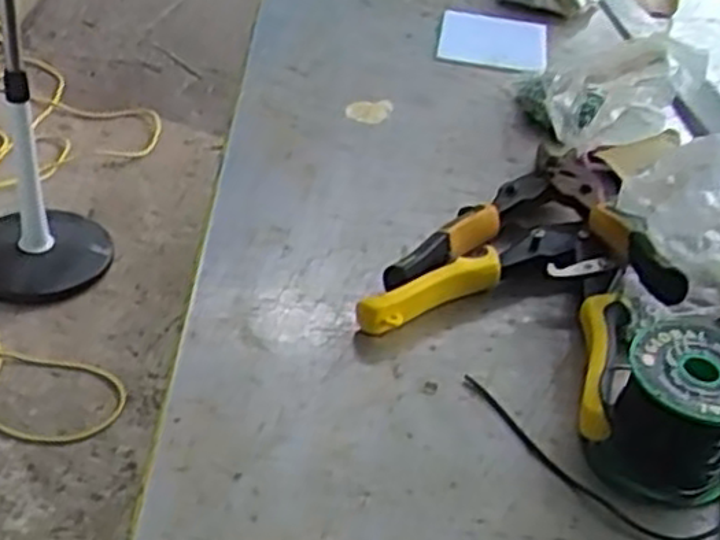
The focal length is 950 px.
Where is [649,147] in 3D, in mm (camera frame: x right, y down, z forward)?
(224, -95, 739)

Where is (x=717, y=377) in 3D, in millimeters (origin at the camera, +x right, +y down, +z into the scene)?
(177, 53, 474)

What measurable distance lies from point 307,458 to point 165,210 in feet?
4.876

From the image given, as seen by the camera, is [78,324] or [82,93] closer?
[78,324]

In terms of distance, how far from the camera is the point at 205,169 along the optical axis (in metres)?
2.113

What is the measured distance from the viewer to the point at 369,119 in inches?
31.06

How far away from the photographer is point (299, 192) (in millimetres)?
685

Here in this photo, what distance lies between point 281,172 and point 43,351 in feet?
3.423

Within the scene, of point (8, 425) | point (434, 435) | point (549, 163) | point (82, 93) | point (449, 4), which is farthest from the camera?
point (82, 93)

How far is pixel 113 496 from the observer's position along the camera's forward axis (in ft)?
4.531

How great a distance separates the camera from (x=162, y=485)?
475 millimetres

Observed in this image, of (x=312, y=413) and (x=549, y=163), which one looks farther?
(x=549, y=163)

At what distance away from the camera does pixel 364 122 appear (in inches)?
30.84

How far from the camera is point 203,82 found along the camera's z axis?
238.0 centimetres

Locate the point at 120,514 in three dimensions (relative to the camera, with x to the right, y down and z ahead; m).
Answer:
(-0.344, 0.350, 1.359)

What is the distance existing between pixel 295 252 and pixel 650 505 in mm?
272

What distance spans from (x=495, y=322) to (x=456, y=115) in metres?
0.271

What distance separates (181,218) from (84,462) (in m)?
0.597

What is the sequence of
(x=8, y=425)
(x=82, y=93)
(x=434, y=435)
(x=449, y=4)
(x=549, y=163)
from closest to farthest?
(x=434, y=435) → (x=549, y=163) → (x=449, y=4) → (x=8, y=425) → (x=82, y=93)

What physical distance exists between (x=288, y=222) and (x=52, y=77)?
1.859m

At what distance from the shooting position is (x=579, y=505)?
1.587 feet

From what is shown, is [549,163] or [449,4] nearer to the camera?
[549,163]

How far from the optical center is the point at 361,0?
3.315ft
